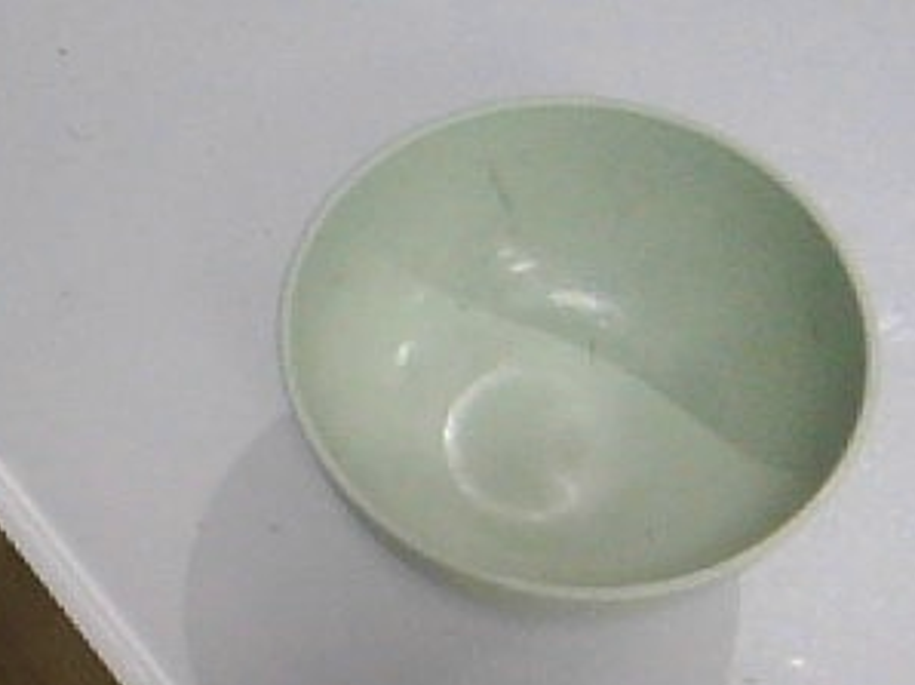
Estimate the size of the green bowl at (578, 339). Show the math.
Actual size ≈ 12.9 cm
Edge pixels: (284, 348), (867, 348)
Size in pixels = 867 − 284 = 583 px
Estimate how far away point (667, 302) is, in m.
0.38
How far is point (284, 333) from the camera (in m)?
0.32
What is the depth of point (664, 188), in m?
0.37
